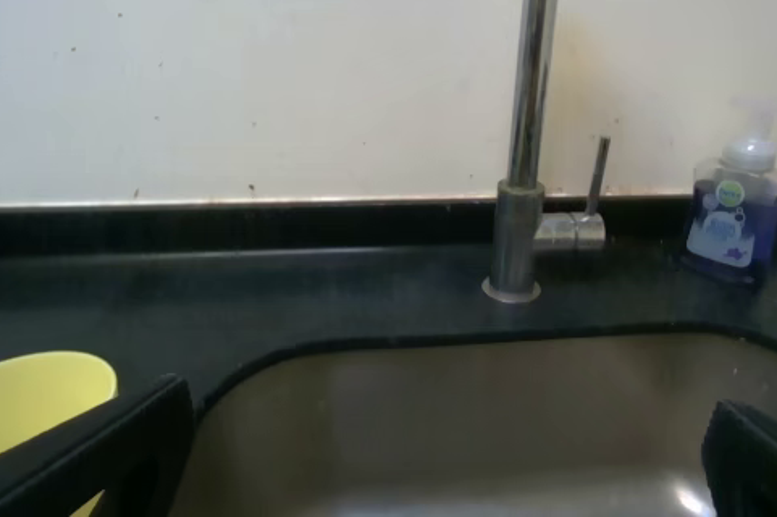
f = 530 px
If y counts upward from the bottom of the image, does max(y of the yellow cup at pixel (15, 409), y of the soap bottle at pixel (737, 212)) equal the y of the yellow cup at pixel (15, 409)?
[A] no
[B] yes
[A]
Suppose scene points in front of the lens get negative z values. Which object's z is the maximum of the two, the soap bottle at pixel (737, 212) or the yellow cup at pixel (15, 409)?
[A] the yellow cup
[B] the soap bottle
[A]
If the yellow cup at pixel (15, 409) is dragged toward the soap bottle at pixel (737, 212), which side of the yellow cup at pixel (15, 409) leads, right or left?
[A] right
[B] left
[A]
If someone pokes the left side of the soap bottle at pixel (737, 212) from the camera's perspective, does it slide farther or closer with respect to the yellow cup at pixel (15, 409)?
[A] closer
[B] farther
[B]
